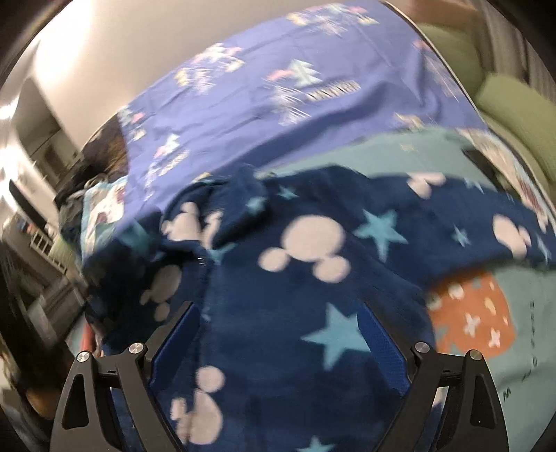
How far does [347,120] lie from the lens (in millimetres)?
482

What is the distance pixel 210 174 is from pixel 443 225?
53.4 centimetres

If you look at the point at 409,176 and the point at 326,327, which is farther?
the point at 409,176

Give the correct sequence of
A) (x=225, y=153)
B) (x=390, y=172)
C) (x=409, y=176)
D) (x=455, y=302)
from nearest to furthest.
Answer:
(x=455, y=302)
(x=409, y=176)
(x=390, y=172)
(x=225, y=153)

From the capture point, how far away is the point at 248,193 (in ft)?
0.881

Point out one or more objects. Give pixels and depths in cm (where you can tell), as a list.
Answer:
- jacket [313, 278]: 19.0 cm
- teal bedcover [521, 330]
- purple sheet [278, 104]: 54.2 cm

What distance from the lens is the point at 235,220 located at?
0.829 feet

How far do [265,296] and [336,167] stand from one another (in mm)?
177

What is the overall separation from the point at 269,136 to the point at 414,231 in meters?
0.464

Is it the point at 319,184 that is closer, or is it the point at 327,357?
the point at 327,357

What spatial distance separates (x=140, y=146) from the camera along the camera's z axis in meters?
0.824

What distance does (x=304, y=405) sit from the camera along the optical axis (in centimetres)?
12.3

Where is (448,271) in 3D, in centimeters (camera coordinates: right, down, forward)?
(14.6, 2.3, 14.3)

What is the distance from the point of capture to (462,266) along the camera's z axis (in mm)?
140

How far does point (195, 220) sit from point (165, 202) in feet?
1.269

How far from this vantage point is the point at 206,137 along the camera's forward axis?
62.0 centimetres

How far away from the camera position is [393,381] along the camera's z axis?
0.214ft

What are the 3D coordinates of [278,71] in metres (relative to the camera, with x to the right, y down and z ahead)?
(-0.005, -0.601, 0.567)
